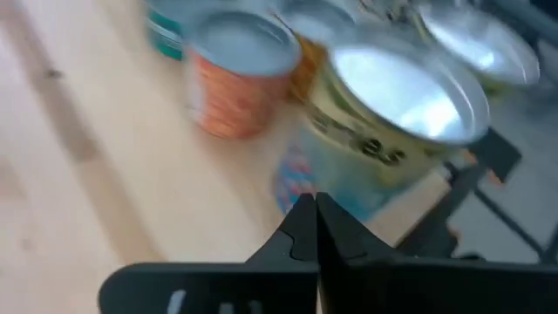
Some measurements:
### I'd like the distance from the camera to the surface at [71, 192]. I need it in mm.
The distance between the lens and the surface at [71, 192] is 290 millimetres.

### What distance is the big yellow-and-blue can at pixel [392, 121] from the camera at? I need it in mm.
The camera is separated from the big yellow-and-blue can at pixel [392, 121] by 107 millimetres.

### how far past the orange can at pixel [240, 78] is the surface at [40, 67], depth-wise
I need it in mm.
Subtracting the depth of the orange can at pixel [240, 78] from that of the surface at [40, 67] gives 205 millimetres.

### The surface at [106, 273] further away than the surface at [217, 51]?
Yes

